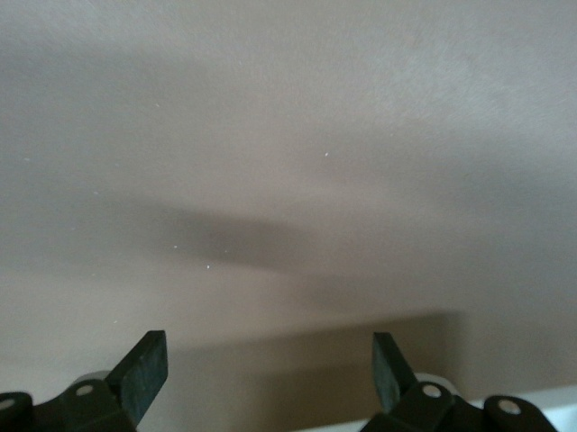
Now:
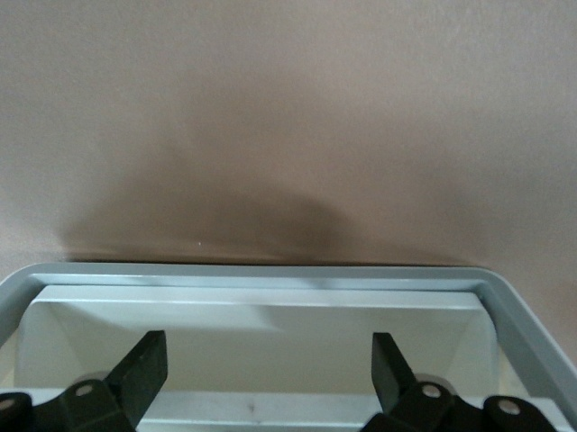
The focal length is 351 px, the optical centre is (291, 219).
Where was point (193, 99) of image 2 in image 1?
[300, 379]
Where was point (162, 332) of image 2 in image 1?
on the gripper
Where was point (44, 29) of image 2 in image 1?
[219, 364]
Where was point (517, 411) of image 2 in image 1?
on the gripper
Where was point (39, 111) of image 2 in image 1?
[209, 399]
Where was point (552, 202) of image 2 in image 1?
[518, 389]
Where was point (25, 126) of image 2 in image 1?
[200, 407]
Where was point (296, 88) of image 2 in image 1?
[358, 365]
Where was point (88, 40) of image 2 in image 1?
[242, 364]
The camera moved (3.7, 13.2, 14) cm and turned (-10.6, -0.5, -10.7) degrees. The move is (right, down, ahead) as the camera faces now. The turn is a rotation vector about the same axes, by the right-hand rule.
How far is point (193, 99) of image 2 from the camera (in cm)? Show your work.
Match in image 1: (300, 379)
Lens distortion: small
Corrected for the turn = (300, 379) rotated by (10.6, 0.5, 10.7) degrees = (280, 305)
Shift in y = 305 − 99 = 206 px
Pixels from centre = 305 − 219 = 86 px
Depth = (focal length × move down − pixels from centre × move ahead) / shift = (351 × 13.2 − 86 × 14) / 206 = (4633.2 − 1204) / 206 = 3429.2 / 206 = 16.6 cm
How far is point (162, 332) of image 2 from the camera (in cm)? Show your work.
Match in image 1: it moves with the camera, so can't triangulate
Estimated depth ≈ 14.6 cm
